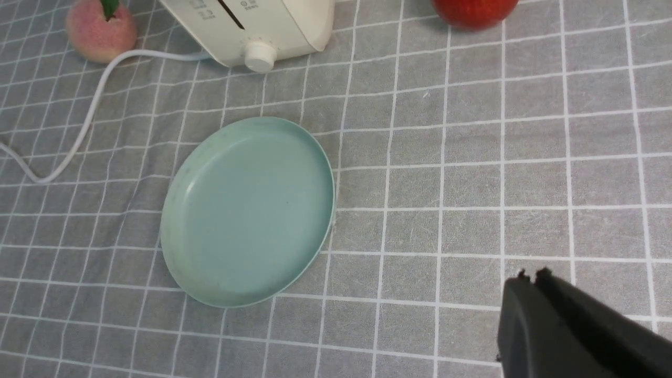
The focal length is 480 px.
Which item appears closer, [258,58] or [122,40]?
[258,58]

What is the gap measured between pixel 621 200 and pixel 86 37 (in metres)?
0.579

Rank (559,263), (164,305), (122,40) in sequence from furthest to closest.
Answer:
1. (122,40)
2. (164,305)
3. (559,263)

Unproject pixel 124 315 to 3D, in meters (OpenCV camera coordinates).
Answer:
(-0.224, 0.119, 0.484)

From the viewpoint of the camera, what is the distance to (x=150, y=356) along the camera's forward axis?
45.7 cm

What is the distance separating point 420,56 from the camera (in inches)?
18.05

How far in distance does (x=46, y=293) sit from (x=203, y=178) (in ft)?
0.749

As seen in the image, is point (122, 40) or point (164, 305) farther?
point (122, 40)

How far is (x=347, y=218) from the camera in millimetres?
430

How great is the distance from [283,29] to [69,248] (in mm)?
350

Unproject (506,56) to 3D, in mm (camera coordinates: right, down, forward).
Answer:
(143, -125, 426)

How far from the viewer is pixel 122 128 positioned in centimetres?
57.7

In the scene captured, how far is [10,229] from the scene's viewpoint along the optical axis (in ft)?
1.955

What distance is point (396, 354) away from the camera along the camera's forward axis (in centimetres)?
37.6

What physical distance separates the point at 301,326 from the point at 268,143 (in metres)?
0.183

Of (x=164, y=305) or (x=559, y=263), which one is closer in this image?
(x=559, y=263)

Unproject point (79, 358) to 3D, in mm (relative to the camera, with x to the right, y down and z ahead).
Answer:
(-272, 164, 488)

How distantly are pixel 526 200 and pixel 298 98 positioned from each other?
24.9cm

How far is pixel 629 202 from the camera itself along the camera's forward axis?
0.351 meters

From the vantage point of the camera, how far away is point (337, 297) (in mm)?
409

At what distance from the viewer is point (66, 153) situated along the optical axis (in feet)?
1.974

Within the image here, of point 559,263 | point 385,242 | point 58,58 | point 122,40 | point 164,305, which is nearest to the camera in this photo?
point 559,263

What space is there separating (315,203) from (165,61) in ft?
0.971
